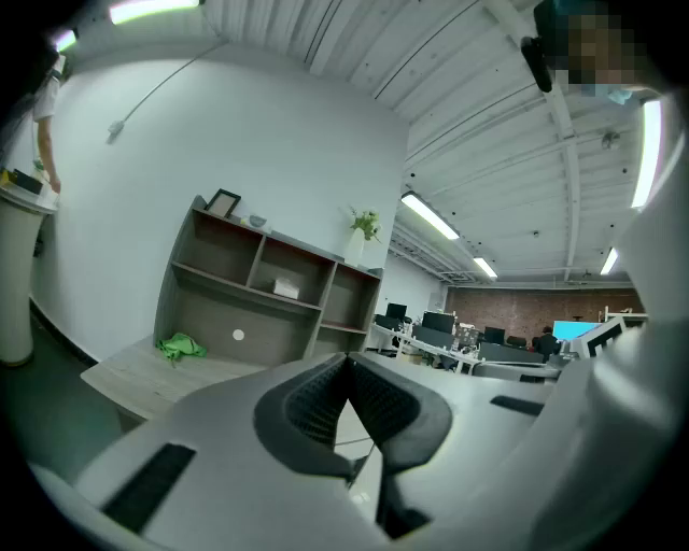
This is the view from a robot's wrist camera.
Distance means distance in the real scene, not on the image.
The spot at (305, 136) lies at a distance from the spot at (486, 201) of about 244 centimeters.
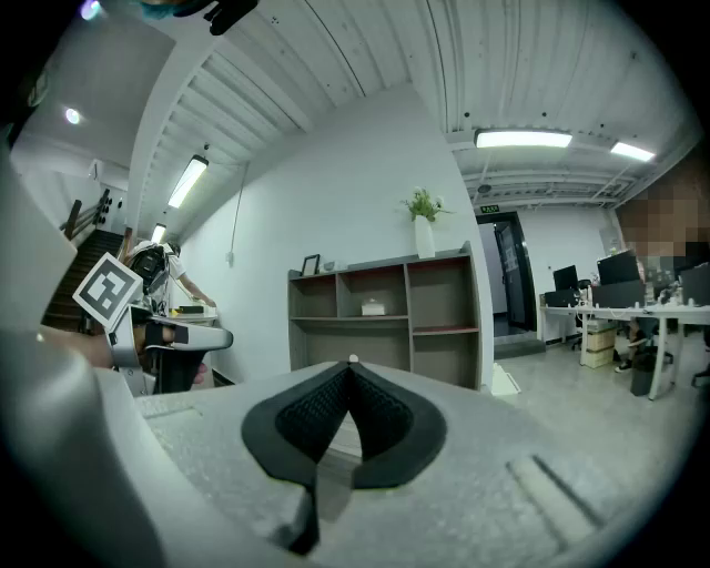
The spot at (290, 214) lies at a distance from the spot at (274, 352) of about 100 centimeters.
